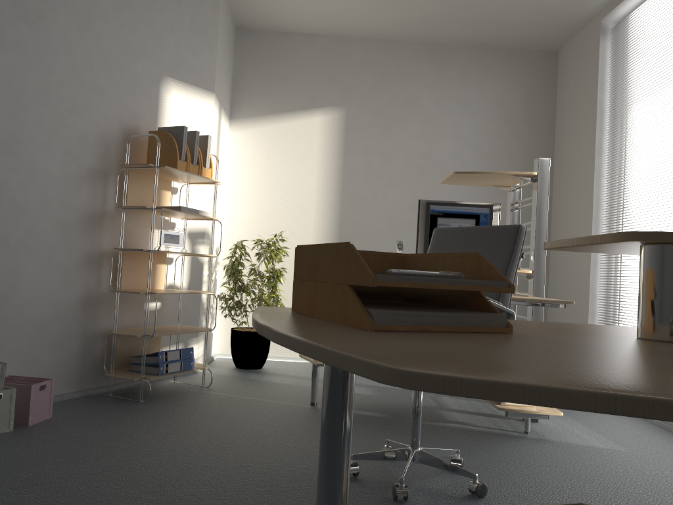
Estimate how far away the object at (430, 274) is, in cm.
82.8
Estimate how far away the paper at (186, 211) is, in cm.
381.3
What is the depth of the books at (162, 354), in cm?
368.5
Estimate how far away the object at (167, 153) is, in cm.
368.6
